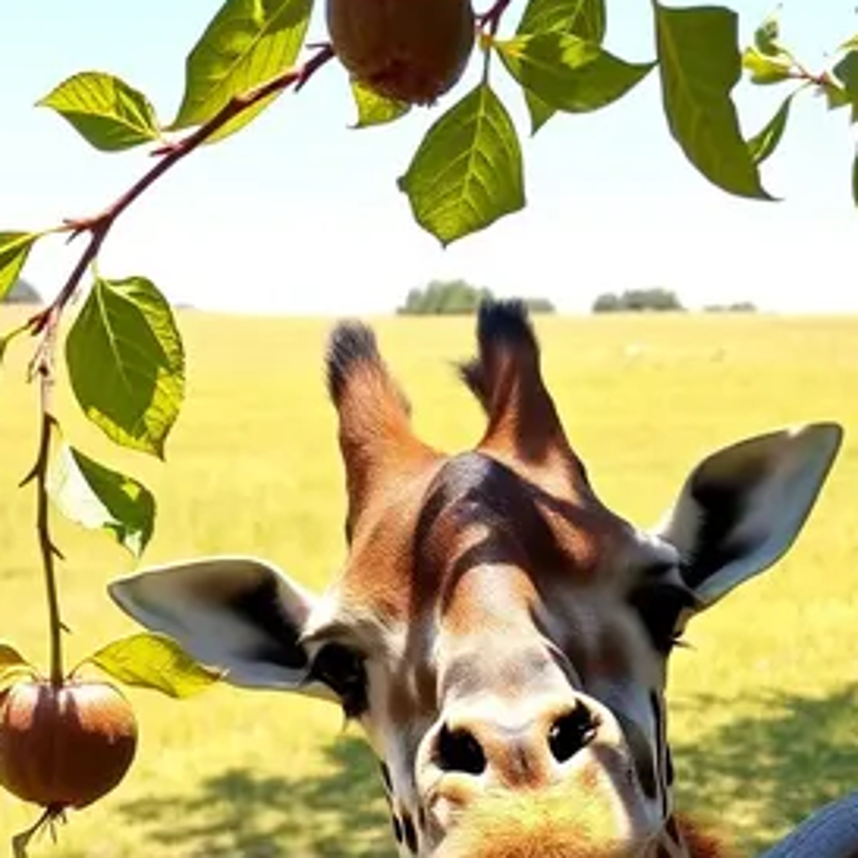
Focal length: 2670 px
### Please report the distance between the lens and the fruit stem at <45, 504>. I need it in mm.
1385 millimeters

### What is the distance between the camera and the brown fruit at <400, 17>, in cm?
127.0 centimeters

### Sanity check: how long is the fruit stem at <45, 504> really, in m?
0.181 meters

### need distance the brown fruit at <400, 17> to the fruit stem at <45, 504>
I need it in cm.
31.3 centimeters

